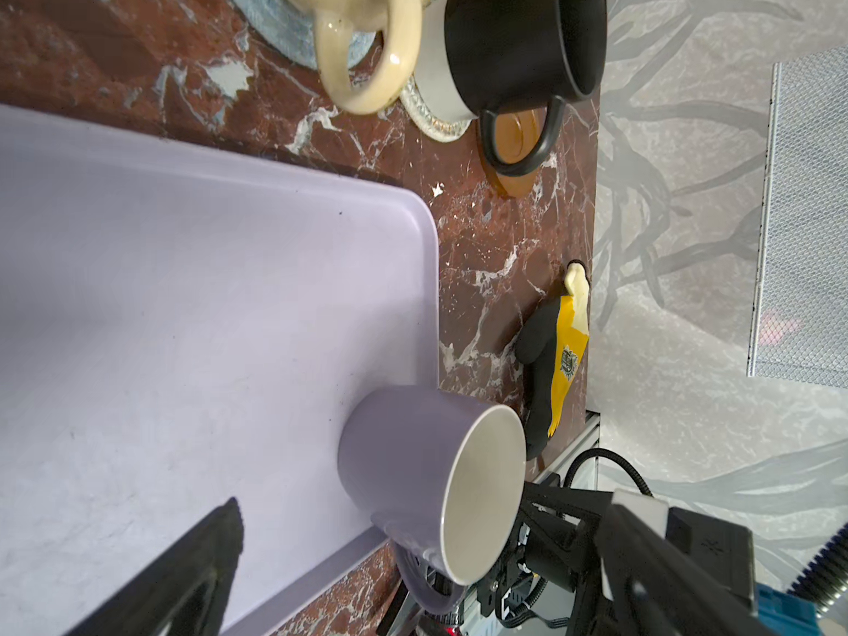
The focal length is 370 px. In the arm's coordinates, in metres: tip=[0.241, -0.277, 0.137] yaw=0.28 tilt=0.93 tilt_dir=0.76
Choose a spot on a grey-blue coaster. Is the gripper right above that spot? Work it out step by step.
Grey-blue coaster: at (284, 25)
Spot straight below the gripper: (211, 416)
Offset right in the image ≈ 0.038 m
Offset up in the image ≈ 0.176 m
Image right, in the arm's axes = (cos(yaw), sin(yaw)) = (cos(0.28), sin(0.28)) = (0.961, 0.276)
Image up, in the arm's axes = (-sin(yaw), cos(yaw)) = (-0.276, 0.961)
Move = offset right × image right + offset up × image up = 0.038 × (0.961, 0.276) + 0.176 × (-0.276, 0.961) = (-0.012, 0.180) m
Target = tip + move = (0.241, -0.277) + (-0.012, 0.180) = (0.229, -0.097) m
Length of the move = √((-0.012)² + 0.180²) = 0.180 m
Lined up (within 0.02 m)? 0.180 ≥ 0.02, so no
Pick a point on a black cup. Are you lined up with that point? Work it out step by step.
Black cup: at (526, 37)
Spot straight below the gripper: (211, 416)
Offset right in the image ≈ 0.126 m
Offset up in the image ≈ 0.179 m
Image right, in the arm's axes = (cos(yaw), sin(yaw)) = (cos(0.28), sin(0.28)) = (0.961, 0.276)
Image up, in the arm's axes = (-sin(yaw), cos(yaw)) = (-0.276, 0.961)
Move = offset right × image right + offset up × image up = 0.126 × (0.961, 0.276) + 0.179 × (-0.276, 0.961) = (0.072, 0.207) m
Target = tip + move = (0.241, -0.277) + (0.072, 0.207) = (0.313, -0.070) m
Length of the move = √(0.072² + 0.207²) = 0.219 m
Lined up (within 0.02 m)? 0.219 ≥ 0.02, so no
